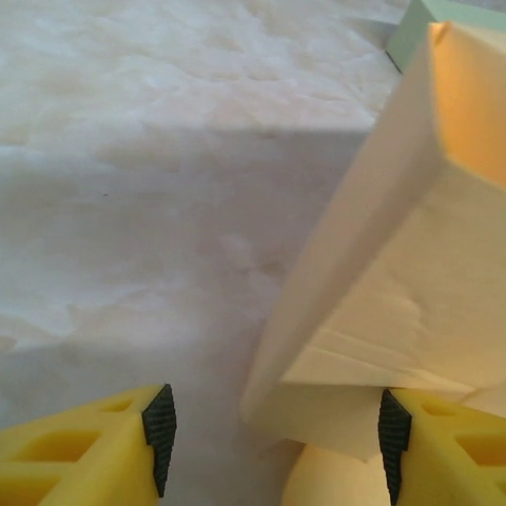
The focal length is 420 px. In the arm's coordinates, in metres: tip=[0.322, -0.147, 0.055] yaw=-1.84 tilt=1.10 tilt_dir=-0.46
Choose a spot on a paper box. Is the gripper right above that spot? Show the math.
Paper box: at (455, 273)
Where the gripper would land: (226, 443)
Error right in the image ≈ 0.011 m
Error up in the image ≈ 0.009 m
Image right, in the arm's axes = (cos(yaw), sin(yaw)) = (cos(-1.84), sin(-1.84)) = (-0.266, -0.964)
Image up, in the arm's axes = (-sin(yaw), cos(yaw)) = (0.964, -0.266)
Move = error right · image right + error up · image up = 0.011 · (-0.266, -0.964) + 0.009 · (0.964, -0.266) = (0.006, -0.013) m
Target = tip + move = (0.322, -0.147) + (0.006, -0.013) = (0.328, -0.160) m
Distance to move = √(0.006² + (-0.013)²) = 0.014 m
Lined up (within 0.02 m)? 0.014 < 0.02, so yes
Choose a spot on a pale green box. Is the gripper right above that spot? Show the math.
Pale green box: at (397, 50)
Where the gripper would land: (226, 443)
Error right in the image ≈ 0.098 m
Error up in the image ≈ 0.257 m
Image right, in the arm's axes = (cos(yaw), sin(yaw)) = (cos(-1.84), sin(-1.84)) = (-0.266, -0.964)
Image up, in the arm's axes = (-sin(yaw), cos(yaw)) = (0.964, -0.266)
Move = error right · image right + error up · image up = 0.098 · (-0.266, -0.964) + 0.257 · (0.964, -0.266) = (0.222, -0.163) m
Target = tip + move = (0.322, -0.147) + (0.222, -0.163) = (0.544, -0.310) m
Distance to move = √(0.222² + (-0.163)²) = 0.275 m
Lined up (within 0.02 m)? 0.275 ≥ 0.02, so no
